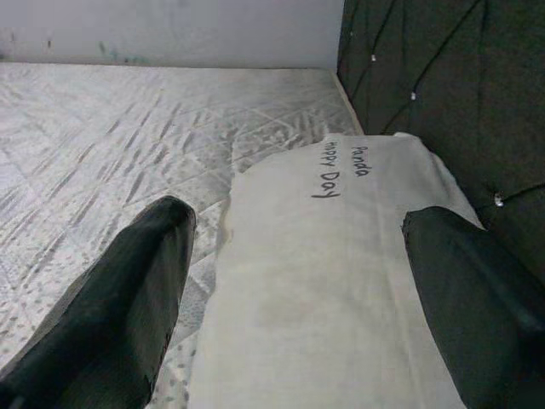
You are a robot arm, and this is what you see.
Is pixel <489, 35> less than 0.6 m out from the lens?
Yep.
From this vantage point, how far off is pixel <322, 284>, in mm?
Its depth is about 306 mm.
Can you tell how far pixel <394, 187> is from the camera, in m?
Depth: 0.395 m.
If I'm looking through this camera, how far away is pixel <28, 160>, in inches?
Maybe 29.6 in.
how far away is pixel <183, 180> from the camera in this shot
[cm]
About 70.6 cm.
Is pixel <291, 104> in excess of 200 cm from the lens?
Nope.
